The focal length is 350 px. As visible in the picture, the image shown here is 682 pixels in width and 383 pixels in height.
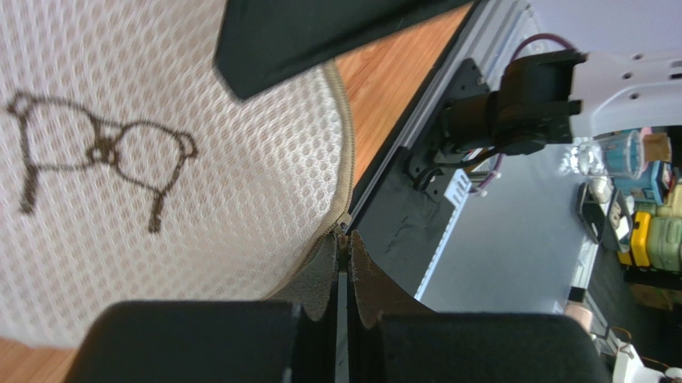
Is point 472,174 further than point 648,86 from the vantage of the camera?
Yes

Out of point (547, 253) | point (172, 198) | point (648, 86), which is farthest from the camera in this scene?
point (547, 253)

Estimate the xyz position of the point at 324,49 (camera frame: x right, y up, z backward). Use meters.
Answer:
(-0.005, 0.036, -0.086)

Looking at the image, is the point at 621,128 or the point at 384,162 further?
the point at 384,162

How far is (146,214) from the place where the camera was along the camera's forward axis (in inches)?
5.90

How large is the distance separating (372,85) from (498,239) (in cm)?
30.5

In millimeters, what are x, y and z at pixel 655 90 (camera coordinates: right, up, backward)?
(243, 82, -268)

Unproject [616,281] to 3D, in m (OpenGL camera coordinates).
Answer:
(2.702, -0.866, -3.410)

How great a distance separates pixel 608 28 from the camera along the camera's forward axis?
565 mm

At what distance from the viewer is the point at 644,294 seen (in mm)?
3701

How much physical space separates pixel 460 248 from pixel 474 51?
0.886ft

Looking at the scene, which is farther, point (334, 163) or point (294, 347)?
point (334, 163)

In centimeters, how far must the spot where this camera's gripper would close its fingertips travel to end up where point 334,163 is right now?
3.3

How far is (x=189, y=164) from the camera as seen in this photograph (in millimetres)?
149

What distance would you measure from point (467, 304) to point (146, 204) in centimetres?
42.5

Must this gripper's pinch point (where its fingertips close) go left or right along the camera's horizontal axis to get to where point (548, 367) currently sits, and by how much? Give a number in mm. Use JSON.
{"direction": "right", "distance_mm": 18}

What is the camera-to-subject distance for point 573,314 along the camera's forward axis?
2.087 ft

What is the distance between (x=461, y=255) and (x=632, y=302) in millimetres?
4549

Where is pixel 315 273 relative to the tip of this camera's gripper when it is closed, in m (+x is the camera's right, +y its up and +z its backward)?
(-0.008, -0.003, 0.052)

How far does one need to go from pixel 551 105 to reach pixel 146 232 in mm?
326

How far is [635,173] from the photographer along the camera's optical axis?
61.7 cm

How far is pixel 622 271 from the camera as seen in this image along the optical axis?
3506mm

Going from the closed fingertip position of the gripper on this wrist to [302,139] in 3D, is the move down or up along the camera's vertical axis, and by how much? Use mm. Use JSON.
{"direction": "up", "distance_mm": 43}

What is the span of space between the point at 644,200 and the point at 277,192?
4431mm

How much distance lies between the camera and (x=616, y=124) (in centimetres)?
29.1

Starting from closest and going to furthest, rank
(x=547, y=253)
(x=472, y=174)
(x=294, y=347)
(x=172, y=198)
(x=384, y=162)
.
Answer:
(x=294, y=347)
(x=172, y=198)
(x=384, y=162)
(x=472, y=174)
(x=547, y=253)

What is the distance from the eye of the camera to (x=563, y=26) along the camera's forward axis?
1.954 feet
